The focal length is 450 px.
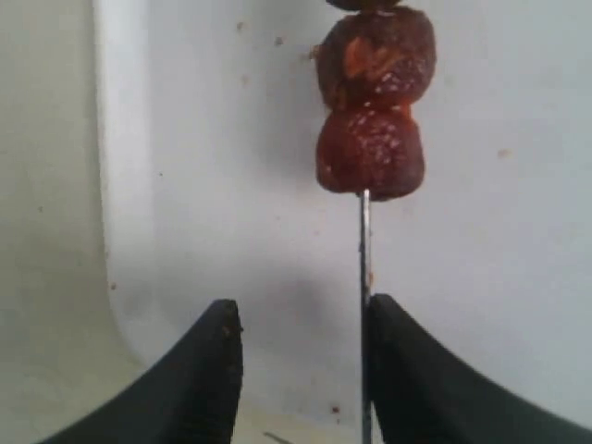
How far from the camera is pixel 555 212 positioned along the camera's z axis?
0.12 m

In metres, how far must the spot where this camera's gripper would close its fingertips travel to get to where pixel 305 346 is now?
0.04

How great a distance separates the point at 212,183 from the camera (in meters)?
0.17

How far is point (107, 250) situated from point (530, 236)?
0.530ft

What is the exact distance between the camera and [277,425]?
16.5 centimetres

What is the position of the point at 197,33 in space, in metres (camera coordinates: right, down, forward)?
(-0.035, -0.061, 0.166)

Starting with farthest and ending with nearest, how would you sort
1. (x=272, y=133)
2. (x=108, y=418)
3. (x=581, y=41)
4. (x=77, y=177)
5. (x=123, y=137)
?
1. (x=77, y=177)
2. (x=123, y=137)
3. (x=272, y=133)
4. (x=581, y=41)
5. (x=108, y=418)

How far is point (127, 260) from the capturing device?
180 mm

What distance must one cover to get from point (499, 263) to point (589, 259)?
0.068ft

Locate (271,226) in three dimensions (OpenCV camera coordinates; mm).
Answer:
(-8, 8, 156)

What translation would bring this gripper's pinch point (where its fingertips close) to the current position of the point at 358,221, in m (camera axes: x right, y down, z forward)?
(0.018, -0.028, 0.021)

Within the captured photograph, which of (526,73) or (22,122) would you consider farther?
(22,122)

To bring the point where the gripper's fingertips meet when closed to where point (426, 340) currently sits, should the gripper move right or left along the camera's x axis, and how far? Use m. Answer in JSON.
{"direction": "right", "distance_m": 0.025}

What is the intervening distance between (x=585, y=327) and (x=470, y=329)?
0.090 feet

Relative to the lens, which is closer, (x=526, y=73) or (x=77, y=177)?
(x=526, y=73)

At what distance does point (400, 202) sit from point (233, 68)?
74 millimetres

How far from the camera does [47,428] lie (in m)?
0.23

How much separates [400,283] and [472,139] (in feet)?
0.15

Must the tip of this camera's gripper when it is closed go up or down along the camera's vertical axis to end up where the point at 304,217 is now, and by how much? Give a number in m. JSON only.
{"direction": "up", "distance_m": 0.029}

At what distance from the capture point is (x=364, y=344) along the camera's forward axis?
11.7 centimetres

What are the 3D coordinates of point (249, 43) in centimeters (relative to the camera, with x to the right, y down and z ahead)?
(-1.5, -5.5, 15.6)

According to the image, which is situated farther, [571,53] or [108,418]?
[571,53]

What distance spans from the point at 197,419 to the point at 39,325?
0.19 metres

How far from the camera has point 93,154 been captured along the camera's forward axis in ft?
0.66

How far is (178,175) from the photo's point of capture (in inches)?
6.86

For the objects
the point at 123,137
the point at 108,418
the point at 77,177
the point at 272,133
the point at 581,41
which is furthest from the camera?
the point at 77,177

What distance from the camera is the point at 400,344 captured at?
0.294ft
